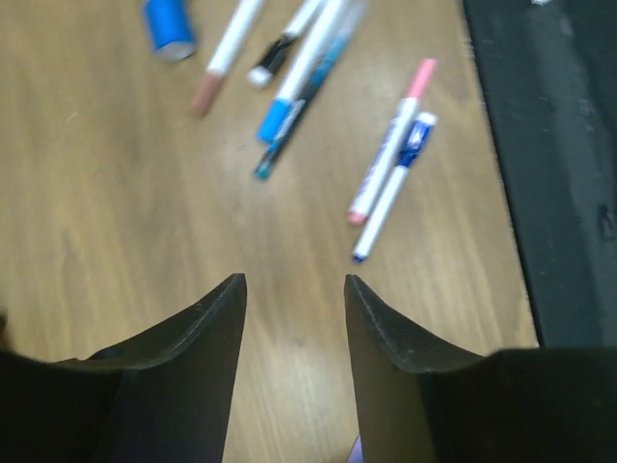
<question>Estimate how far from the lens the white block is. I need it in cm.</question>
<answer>No white block in view</answer>
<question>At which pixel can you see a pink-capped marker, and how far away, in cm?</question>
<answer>[391, 145], 25.7 cm</answer>
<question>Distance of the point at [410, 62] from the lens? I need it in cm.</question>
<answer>26.6 cm</answer>
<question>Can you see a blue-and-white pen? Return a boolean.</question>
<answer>True</answer>
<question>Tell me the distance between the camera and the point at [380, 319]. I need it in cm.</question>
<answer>9.8 cm</answer>
